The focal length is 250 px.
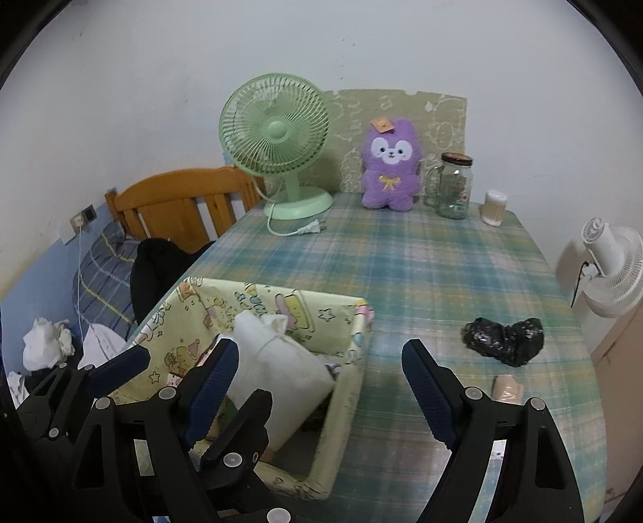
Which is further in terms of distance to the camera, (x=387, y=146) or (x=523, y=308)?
(x=387, y=146)

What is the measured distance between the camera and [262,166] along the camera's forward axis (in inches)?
17.22

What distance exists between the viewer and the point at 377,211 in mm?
533

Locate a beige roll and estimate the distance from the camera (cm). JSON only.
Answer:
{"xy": [508, 388], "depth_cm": 17.8}

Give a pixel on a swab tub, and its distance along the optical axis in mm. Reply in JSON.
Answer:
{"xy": [495, 207], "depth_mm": 428}

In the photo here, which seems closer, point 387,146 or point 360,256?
point 360,256

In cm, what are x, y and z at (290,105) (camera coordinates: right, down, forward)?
(-5.2, -30.6, 36.4)

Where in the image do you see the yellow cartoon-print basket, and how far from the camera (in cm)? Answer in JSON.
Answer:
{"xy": [346, 386], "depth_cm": 14.1}

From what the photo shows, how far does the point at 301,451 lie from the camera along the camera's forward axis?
17.7cm

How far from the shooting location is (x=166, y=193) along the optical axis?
0.77m

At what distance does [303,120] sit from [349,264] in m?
0.28

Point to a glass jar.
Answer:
[454, 185]

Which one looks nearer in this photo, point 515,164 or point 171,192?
point 515,164

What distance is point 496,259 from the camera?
14.23 inches

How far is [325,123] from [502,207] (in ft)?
1.36

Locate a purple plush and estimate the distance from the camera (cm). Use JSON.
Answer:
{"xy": [390, 168], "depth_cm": 47.8}

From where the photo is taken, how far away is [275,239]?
0.48 meters

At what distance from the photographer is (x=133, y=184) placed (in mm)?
811

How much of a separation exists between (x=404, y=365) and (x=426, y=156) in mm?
573

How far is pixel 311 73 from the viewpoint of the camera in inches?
17.70

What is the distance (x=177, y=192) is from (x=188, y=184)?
3.03 inches

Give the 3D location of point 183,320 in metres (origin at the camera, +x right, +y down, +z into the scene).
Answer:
(-0.146, 0.046, 0.234)

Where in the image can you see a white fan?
(611,269)
